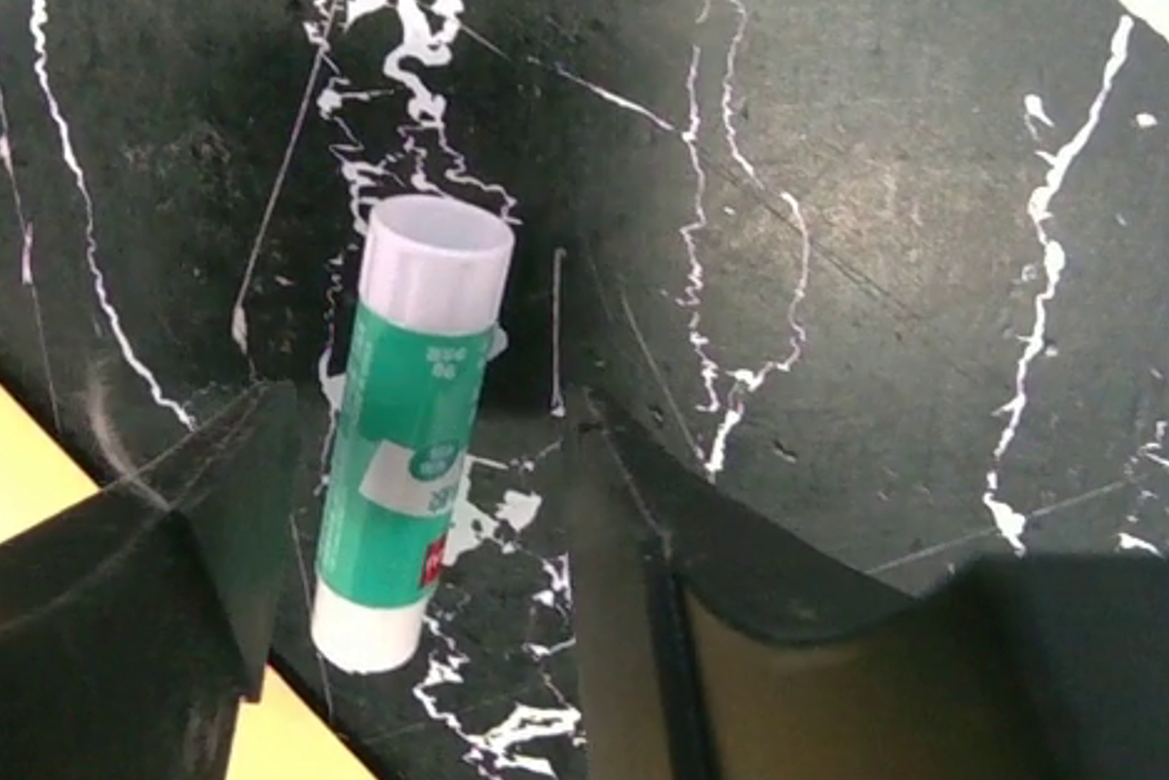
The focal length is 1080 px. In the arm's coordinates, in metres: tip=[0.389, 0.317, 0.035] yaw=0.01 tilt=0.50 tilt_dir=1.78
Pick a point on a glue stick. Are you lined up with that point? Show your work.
Glue stick: at (434, 260)
Where the gripper would land: (421, 410)
Gap right in the picture: about 0.002 m
Gap up in the picture: about 0.023 m
Picture right, in the arm's axes = (cos(yaw), sin(yaw)) = (cos(0.01), sin(0.01)) = (1.000, 0.010)
Picture up, in the arm's axes = (-sin(yaw), cos(yaw)) = (-0.010, 1.000)
Move = gap right * picture right + gap up * picture up = 0.002 * (1.000, 0.010) + 0.023 * (-0.010, 1.000) = (0.002, 0.023) m
Target = tip + move = (0.389, 0.317) + (0.002, 0.023) = (0.391, 0.340) m
Length of the move = sqrt(0.002^2 + 0.023^2) = 0.023 m
Lined up (within 0.02 m)? 0.023 >= 0.02, so no
